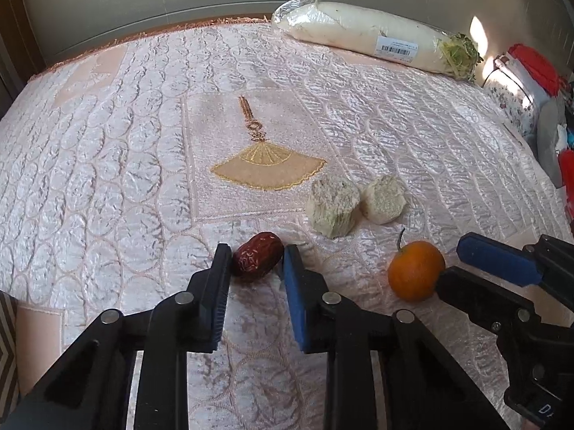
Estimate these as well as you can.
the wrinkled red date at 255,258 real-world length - 1 in
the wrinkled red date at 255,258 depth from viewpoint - 5 in
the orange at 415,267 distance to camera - 4 in
